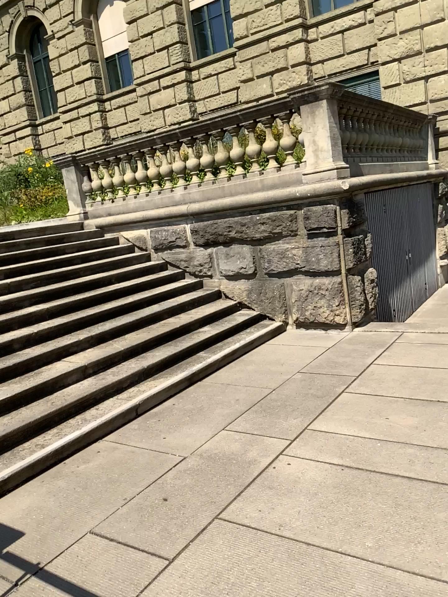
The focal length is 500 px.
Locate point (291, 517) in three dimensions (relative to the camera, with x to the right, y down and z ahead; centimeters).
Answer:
(35, 117, 256)

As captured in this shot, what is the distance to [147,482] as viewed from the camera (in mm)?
3119

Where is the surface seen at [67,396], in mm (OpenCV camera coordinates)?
(-1336, 900, 4277)

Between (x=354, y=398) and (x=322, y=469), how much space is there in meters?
1.13

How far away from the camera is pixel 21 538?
273 cm

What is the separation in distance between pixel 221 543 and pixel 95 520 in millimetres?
798

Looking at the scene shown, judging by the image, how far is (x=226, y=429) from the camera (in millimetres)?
3756

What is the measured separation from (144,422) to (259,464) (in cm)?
123

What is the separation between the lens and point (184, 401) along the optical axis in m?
4.49

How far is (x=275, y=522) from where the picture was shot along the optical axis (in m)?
2.55

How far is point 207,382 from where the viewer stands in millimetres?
4887

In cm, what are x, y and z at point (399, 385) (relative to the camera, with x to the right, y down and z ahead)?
(149, 79, 421)

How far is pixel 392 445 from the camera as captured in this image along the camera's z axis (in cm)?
320

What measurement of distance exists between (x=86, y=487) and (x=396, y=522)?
1.87 metres

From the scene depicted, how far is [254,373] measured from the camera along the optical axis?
4977mm

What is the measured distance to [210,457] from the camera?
11.0 feet
